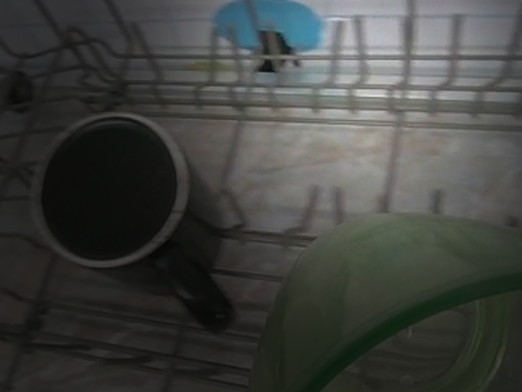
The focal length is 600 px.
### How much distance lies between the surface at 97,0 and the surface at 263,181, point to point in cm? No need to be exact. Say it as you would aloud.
twenty centimetres

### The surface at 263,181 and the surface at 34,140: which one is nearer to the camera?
the surface at 263,181

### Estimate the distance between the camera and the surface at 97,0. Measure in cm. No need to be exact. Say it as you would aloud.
forty-nine centimetres

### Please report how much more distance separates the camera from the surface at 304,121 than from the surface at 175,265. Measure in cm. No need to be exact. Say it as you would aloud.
seventeen centimetres

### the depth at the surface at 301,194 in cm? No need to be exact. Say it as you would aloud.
forty-three centimetres

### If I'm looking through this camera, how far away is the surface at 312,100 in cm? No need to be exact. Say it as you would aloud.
forty-seven centimetres

